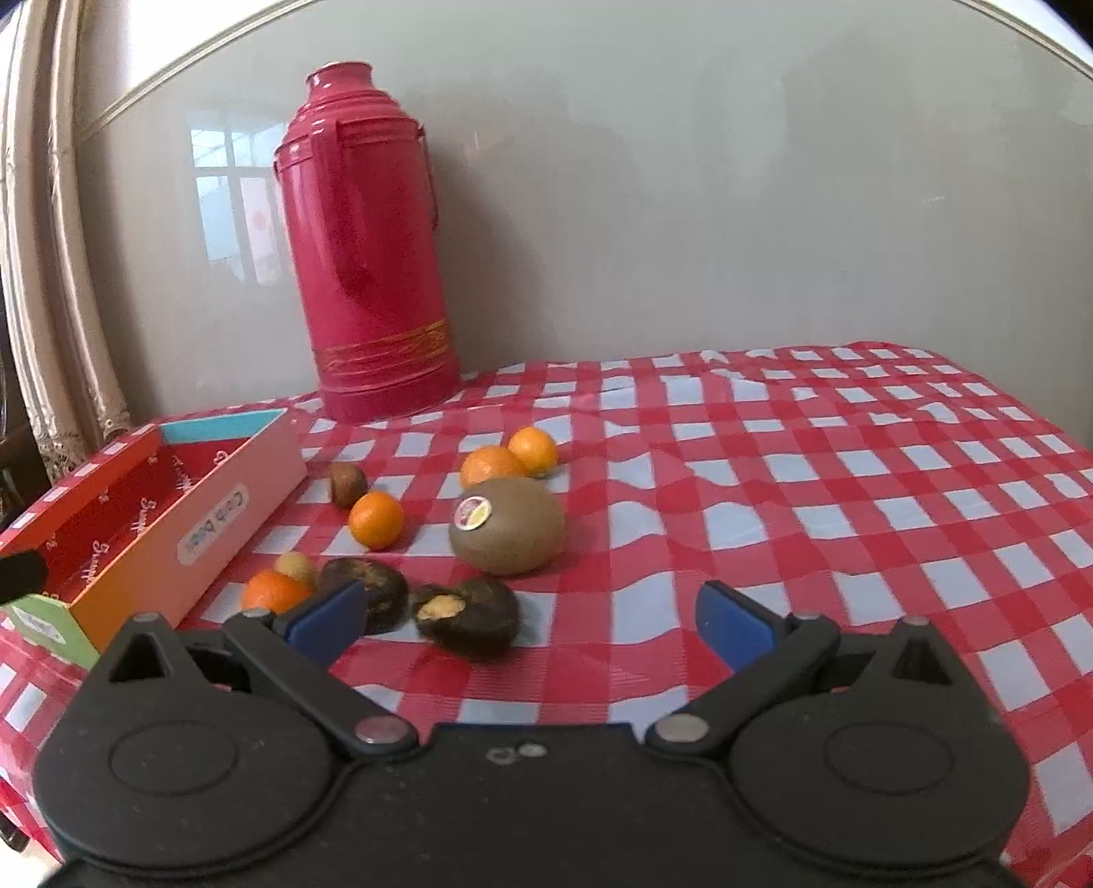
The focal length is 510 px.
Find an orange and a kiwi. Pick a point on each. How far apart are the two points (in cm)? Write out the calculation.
Orange: at (377, 519), depth ≈ 26.6 cm
Kiwi: at (506, 529), depth ≈ 22.4 cm
Difference across the image ≈ 7.3 cm
Depth difference = 26.6 - 22.4 = 4.2 cm
Straight-line distance = √(difference across the image² + depth difference²) = √(7.3² + 4.2²) = 8.4 cm
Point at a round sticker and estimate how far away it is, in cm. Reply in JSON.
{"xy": [472, 513], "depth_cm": 23.0}
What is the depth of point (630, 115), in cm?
44.1
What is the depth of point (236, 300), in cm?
57.7
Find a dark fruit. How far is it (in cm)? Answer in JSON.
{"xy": [384, 587], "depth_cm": 21.6}
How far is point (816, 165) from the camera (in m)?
0.432
